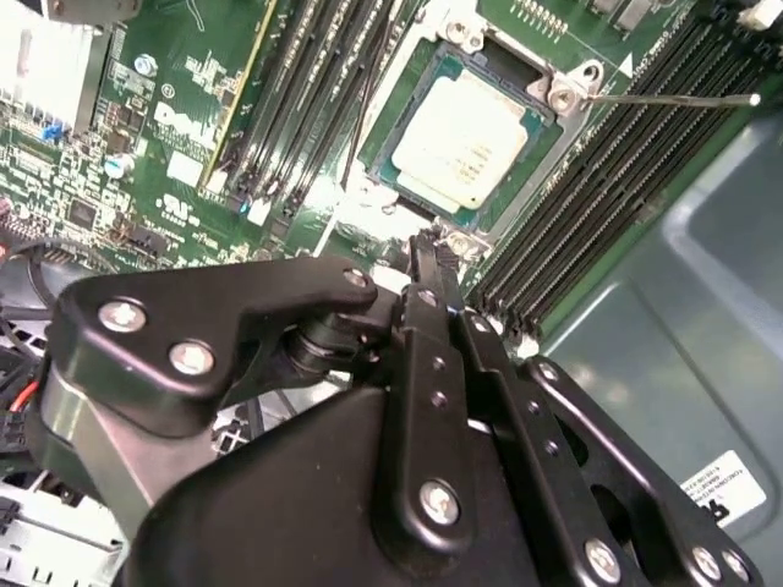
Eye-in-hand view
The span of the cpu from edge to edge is 4.2 cm.
